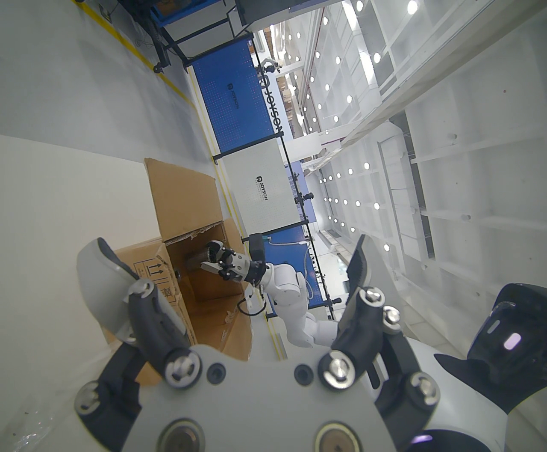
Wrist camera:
I'd like to know the distance between the point at (x=372, y=12) and the point at (x=309, y=107). Use meters. Digits only.
2.98
How far does the camera sit from the point at (x=309, y=107)? Use meters. Digits only.
6.83
Checking: how far is the point at (x=356, y=103) from my camera right now? Use meters. Digits only.
5.40
How much distance separates the camera from the point at (x=88, y=113)? Use meters. Digits only.
1.14
If you stretched a string from the point at (x=464, y=325) straight to the point at (x=88, y=113), how long would it be? Use meters. Digits only.
6.60
Tell me how far into the scene the point at (x=372, y=12) sits, measured from the camera. Use meters. Digits only.
4.01
The point at (x=460, y=124) and the point at (x=356, y=103): distance? Use meters. Digits only.
2.58
The point at (x=464, y=325) is it farther from camera than the point at (x=84, y=215)?
Yes
